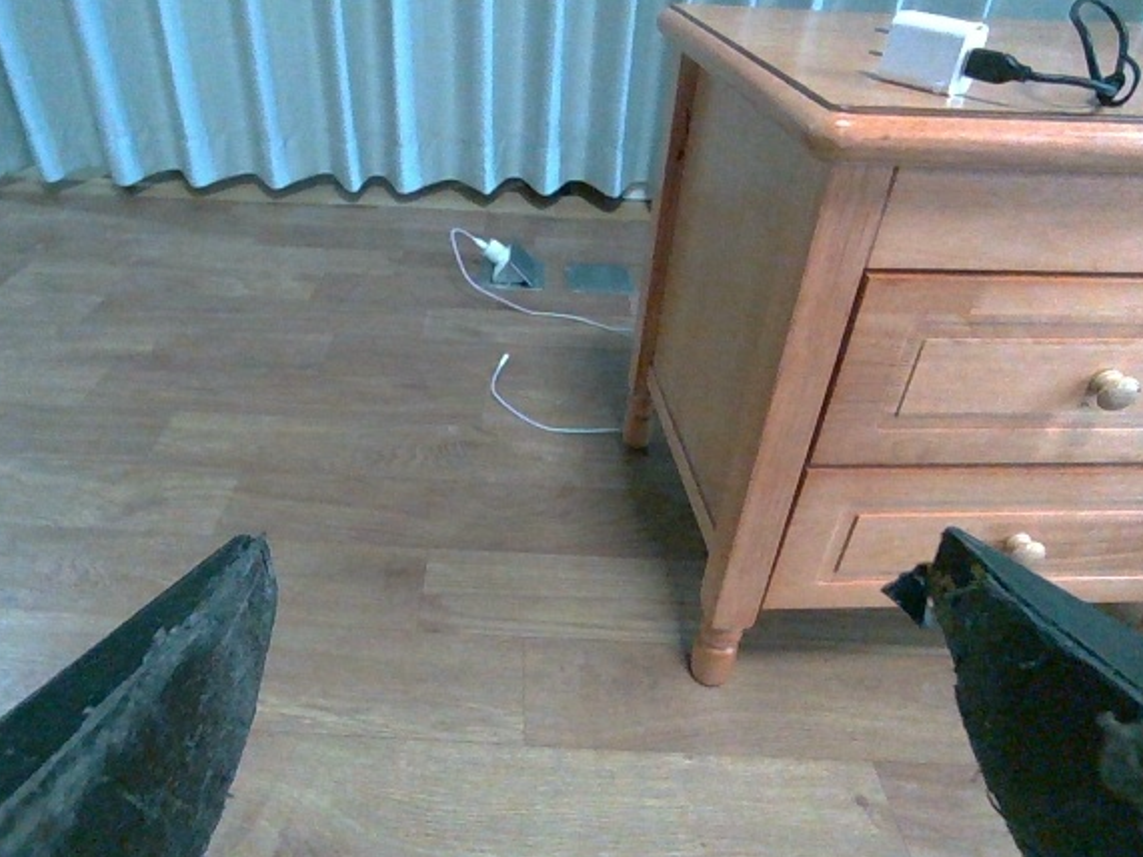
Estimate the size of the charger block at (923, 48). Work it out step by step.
Real size ≈ 4.8 cm
Opposite edges: (887, 39), (966, 59)
Size in pixels = √((966 − 887)² + (59 − 39)²) = 81 px
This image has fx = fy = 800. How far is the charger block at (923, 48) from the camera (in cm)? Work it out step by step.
Distance = focal length × real size ÷ size in pixels = 800 × 4.8 ÷ 81 = 47.4 cm
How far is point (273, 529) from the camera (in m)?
0.883
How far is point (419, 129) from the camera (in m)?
1.665
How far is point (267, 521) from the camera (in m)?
0.892
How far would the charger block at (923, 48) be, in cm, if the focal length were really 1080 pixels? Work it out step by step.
Distance = focal length × real size ÷ size in pixels = 1080 × 4.8 ÷ 81 = 64.0 cm
